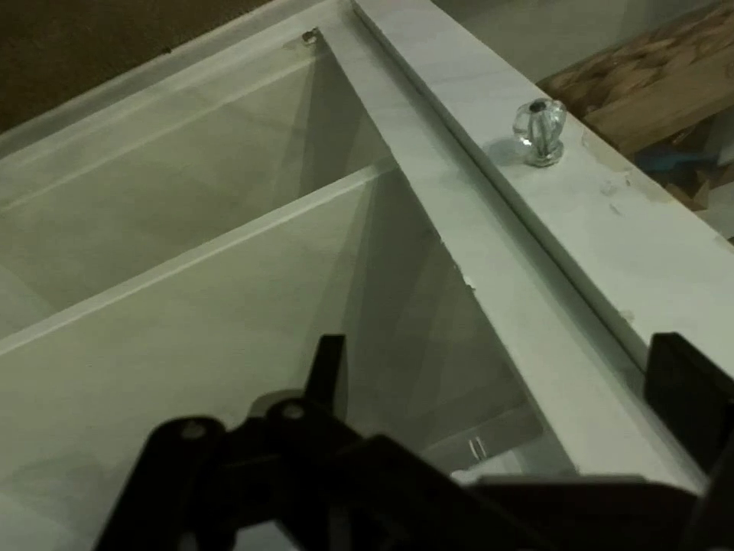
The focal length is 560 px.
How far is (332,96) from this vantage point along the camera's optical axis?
2.284 feet

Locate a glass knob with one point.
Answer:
[539, 132]

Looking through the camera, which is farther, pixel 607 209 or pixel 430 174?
pixel 430 174

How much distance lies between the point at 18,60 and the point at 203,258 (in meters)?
0.480

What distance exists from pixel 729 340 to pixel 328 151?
0.605 metres

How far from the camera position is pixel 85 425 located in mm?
523

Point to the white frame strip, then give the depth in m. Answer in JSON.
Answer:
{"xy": [467, 207], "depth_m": 0.316}

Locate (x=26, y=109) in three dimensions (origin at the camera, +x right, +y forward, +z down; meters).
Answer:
(-0.442, 0.756, -0.215)

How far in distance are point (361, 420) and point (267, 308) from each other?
0.192 meters

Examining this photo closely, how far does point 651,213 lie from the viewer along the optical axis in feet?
0.825

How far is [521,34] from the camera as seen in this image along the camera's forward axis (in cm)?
67.4

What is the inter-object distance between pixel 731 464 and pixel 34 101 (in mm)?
862

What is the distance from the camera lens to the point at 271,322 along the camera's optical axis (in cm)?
49.5

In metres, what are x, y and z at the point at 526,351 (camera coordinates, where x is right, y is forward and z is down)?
(0.069, 0.240, 0.033)

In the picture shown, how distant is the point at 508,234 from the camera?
0.290 metres

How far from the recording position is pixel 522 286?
26.3 centimetres

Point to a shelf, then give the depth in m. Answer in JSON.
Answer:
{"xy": [163, 306], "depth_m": 0.462}

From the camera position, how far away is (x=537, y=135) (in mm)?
292

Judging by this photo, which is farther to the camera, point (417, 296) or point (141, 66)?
point (141, 66)

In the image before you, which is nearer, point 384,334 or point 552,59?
point 384,334
